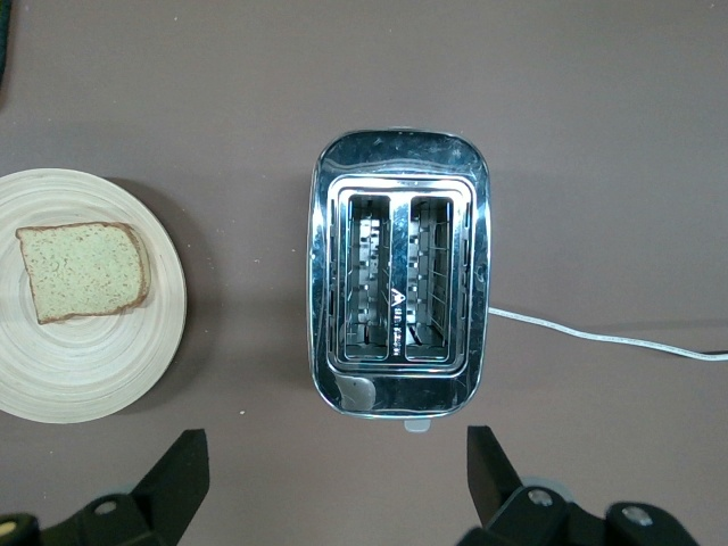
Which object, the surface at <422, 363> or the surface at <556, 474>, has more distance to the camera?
surface at <556, 474>
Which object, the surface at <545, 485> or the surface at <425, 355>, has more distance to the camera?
surface at <545, 485>
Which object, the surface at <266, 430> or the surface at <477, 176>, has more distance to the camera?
surface at <266, 430>
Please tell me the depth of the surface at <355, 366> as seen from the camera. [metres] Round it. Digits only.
0.39
